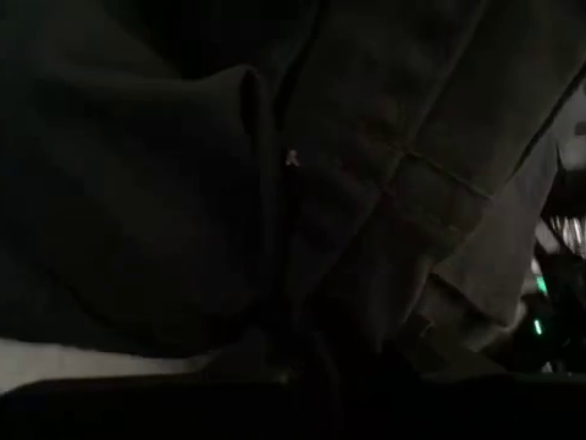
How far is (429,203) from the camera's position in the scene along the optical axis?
0.277 ft

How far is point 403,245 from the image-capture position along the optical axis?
0.09 meters

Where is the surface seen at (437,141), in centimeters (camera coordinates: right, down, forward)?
(3.1, -1.7, 8.3)

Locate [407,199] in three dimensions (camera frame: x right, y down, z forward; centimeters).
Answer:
(2.5, -0.4, 8.4)

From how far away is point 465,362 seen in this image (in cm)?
6.0

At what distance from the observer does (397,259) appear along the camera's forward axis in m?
0.09

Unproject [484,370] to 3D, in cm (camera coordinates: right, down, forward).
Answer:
(2.8, 2.2, 5.6)

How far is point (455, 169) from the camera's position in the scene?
83 mm

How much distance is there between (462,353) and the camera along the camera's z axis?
63 mm

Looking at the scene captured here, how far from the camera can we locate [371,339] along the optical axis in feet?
0.25

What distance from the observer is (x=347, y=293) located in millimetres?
87

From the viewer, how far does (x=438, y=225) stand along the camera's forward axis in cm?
8.5
